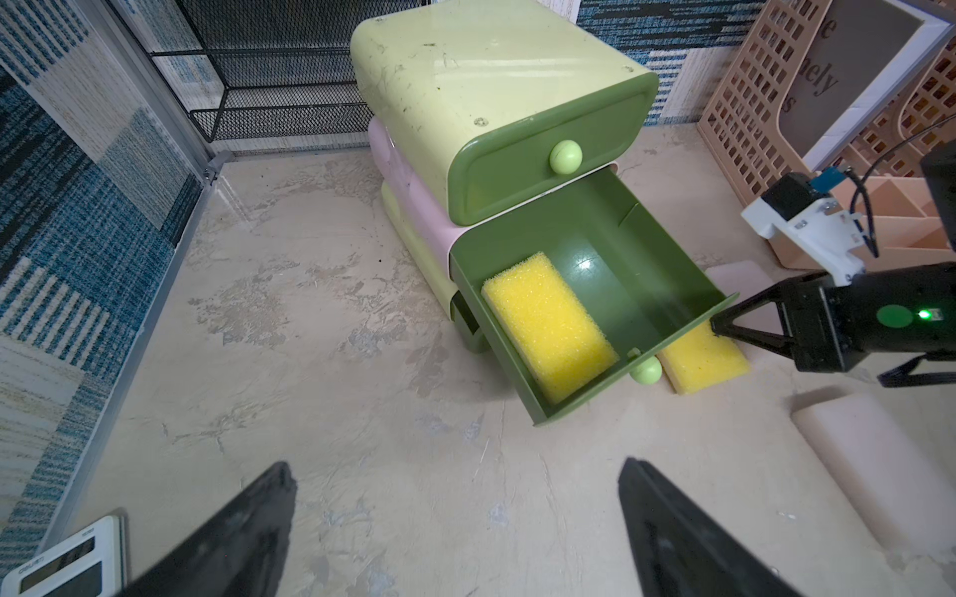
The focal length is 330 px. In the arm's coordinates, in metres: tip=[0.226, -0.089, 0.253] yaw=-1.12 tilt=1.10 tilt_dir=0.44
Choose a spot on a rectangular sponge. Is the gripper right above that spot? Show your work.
Rectangular sponge: at (547, 320)
Spot straight below the gripper: (458, 528)
Error right in the picture ≈ 0.075 m
Error up in the picture ≈ 0.135 m
Picture right, in the arm's axes = (cos(yaw), sin(yaw)) = (cos(-1.12), sin(-1.12)) = (0.436, -0.900)
Picture up, in the arm's axes = (-sin(yaw), cos(yaw)) = (0.900, 0.436)
Move = error right · picture right + error up · picture up = 0.075 · (0.436, -0.900) + 0.135 · (0.900, 0.436) = (0.154, -0.009) m
Target = tip + move = (0.226, -0.089) + (0.154, -0.009) = (0.380, -0.098) m
Distance to move = √(0.154² + (-0.009)²) = 0.154 m
Lined up (within 0.02 m)? 0.154 ≥ 0.02, so no
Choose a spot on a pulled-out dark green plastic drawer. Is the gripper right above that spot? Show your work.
Pulled-out dark green plastic drawer: at (666, 289)
Spot straight below the gripper: (458, 528)
Error right in the picture ≈ 0.200 m
Error up in the picture ≈ 0.175 m
Picture right, in the arm's axes = (cos(yaw), sin(yaw)) = (cos(-1.12), sin(-1.12)) = (0.436, -0.900)
Picture up, in the arm's axes = (-sin(yaw), cos(yaw)) = (0.900, 0.436)
Move = error right · picture right + error up · picture up = 0.200 · (0.436, -0.900) + 0.175 · (0.900, 0.436) = (0.245, -0.104) m
Target = tip + move = (0.226, -0.089) + (0.245, -0.104) = (0.471, -0.193) m
Distance to move = √(0.245² + (-0.104)²) = 0.266 m
Lined up (within 0.02 m)? 0.266 ≥ 0.02, so no
